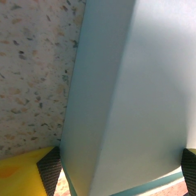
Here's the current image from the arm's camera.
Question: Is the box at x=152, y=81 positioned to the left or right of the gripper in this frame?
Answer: I'm going with right.

